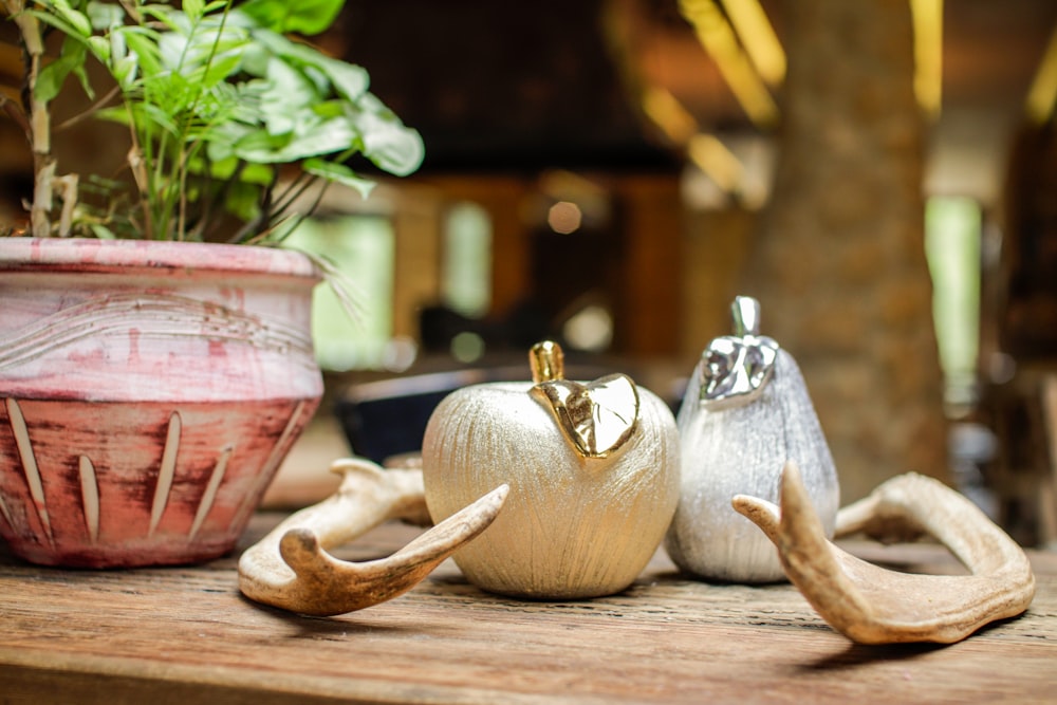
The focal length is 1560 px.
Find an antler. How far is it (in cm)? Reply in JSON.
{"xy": [889, 590], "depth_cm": 56.9}
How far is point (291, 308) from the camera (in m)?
0.720
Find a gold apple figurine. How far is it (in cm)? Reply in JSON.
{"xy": [555, 479], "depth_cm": 61.5}
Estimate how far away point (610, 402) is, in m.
0.622
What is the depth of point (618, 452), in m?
0.619
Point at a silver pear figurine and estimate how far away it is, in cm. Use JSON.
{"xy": [743, 452], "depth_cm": 67.0}
